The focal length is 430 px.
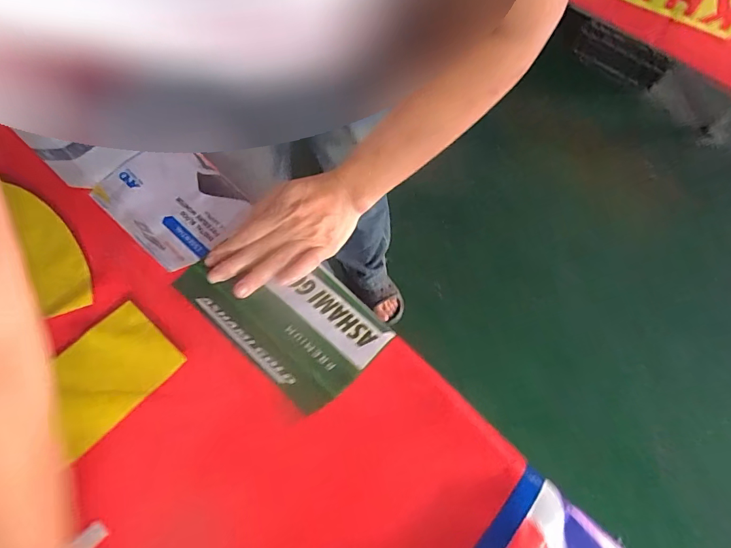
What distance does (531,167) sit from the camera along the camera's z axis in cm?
193.3

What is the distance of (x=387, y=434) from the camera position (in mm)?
336

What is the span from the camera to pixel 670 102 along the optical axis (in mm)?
1459

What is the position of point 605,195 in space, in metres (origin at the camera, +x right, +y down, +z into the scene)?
(0.965, -0.316, 1.732)

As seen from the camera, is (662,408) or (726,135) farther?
(662,408)

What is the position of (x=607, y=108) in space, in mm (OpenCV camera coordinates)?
(934, -637, 1663)

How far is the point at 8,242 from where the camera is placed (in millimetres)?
261

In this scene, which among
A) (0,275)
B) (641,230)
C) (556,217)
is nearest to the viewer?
(0,275)

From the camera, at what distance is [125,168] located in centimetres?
44.2

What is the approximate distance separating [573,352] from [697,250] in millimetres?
562

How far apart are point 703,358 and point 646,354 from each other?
23.3 cm

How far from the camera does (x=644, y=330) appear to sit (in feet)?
5.243

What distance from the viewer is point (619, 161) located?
65.43 inches

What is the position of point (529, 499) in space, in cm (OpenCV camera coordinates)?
(11.5, 15.8, 30.2)

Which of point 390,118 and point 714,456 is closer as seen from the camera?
point 390,118

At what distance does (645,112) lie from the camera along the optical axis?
1545 mm

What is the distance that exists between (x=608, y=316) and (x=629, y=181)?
52.7 centimetres

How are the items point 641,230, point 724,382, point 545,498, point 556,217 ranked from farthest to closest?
point 556,217 → point 641,230 → point 724,382 → point 545,498

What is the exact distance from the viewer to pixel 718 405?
1.344 metres

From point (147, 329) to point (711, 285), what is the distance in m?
1.663

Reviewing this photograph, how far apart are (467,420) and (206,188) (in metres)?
0.330

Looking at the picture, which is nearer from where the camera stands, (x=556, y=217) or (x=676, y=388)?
(x=676, y=388)

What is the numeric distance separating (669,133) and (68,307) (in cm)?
178.3
